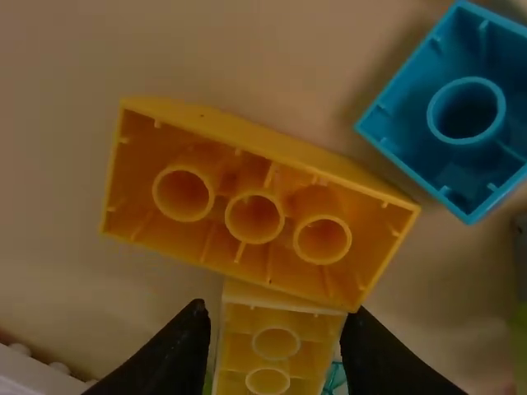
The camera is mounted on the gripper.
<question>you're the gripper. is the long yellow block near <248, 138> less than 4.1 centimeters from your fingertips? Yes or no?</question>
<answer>No.</answer>
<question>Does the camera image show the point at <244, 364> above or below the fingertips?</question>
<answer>Below.</answer>
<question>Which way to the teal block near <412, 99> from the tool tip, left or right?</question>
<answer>right</answer>
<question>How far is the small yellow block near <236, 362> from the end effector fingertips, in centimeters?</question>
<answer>1.6</answer>
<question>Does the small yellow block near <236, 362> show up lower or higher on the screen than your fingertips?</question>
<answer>Lower.</answer>
